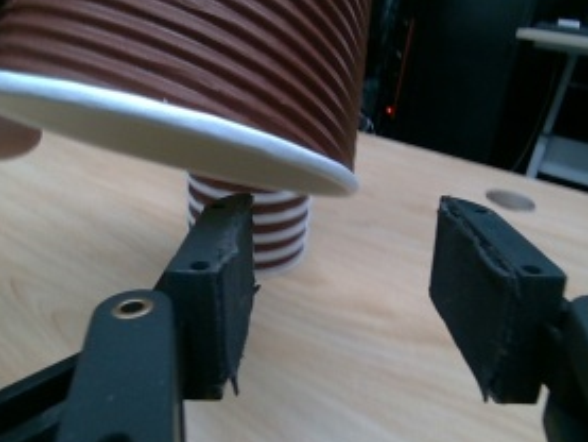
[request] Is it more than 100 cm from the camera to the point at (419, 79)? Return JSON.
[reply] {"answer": true}
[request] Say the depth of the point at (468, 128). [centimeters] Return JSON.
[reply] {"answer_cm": 170}
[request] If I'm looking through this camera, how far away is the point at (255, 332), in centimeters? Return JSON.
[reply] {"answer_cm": 27}
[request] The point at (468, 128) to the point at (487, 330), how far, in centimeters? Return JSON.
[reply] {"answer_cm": 177}
